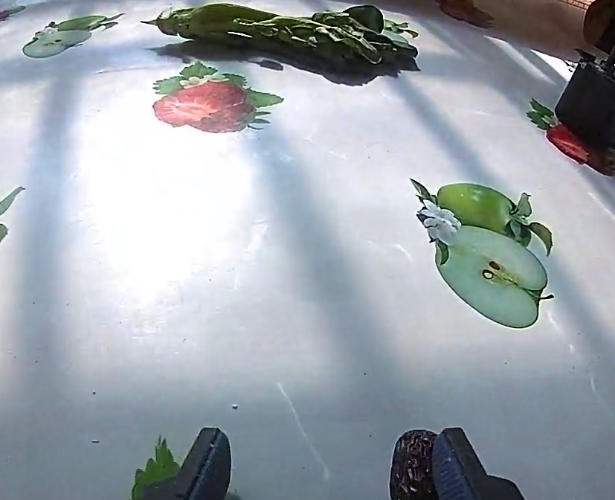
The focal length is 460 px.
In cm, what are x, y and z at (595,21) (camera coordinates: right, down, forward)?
(85.4, -74.3, 107.7)

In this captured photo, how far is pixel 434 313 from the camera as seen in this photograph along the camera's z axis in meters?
0.172

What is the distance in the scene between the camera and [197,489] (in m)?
0.087

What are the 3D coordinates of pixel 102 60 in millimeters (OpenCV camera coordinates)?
(-146, -139, 284)

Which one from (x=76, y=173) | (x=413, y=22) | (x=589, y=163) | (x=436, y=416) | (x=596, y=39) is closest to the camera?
(x=436, y=416)

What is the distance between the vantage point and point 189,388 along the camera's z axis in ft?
0.455

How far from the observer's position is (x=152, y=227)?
182 millimetres

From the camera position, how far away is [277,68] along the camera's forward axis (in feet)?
0.956

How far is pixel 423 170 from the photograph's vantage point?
0.767 feet

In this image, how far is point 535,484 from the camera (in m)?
0.128

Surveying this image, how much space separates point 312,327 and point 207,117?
0.141 metres

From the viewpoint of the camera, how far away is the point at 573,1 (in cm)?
47.0

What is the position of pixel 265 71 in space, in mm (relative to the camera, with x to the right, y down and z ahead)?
(-29, -118, 286)

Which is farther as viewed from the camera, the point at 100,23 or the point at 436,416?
the point at 100,23

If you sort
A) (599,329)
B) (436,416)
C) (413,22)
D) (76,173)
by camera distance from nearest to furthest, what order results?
(436,416) < (599,329) < (76,173) < (413,22)

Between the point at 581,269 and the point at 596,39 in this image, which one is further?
the point at 596,39

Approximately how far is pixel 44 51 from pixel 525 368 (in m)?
0.385

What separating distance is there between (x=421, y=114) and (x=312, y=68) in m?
0.081

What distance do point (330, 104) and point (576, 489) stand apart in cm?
23.6

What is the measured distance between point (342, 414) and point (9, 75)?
0.327 metres

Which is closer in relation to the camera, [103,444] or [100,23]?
[103,444]

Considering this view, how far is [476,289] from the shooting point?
183mm

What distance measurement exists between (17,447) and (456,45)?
0.434 m
